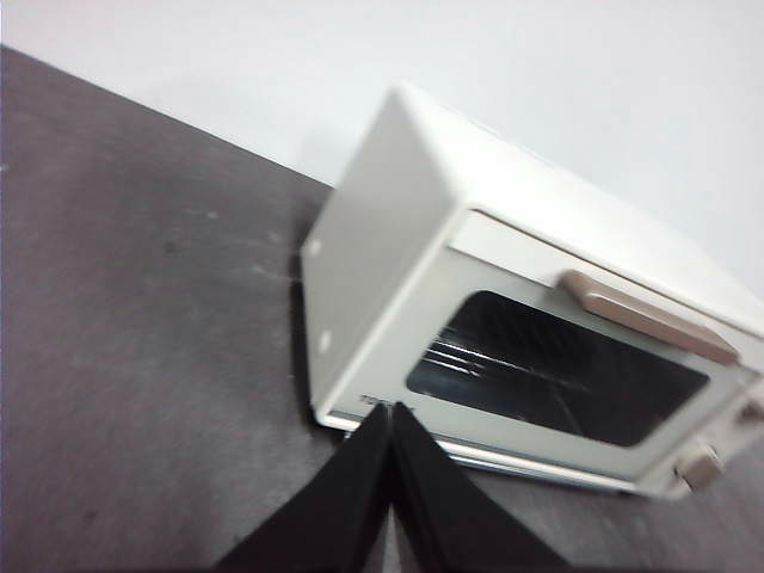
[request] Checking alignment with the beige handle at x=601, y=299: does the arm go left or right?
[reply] Right.
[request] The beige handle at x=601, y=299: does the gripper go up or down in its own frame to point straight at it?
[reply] Down.
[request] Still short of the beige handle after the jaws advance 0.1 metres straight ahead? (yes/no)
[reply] Yes.
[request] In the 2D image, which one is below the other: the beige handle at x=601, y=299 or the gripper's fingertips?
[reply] The gripper's fingertips.
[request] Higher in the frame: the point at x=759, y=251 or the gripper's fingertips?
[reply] The point at x=759, y=251.
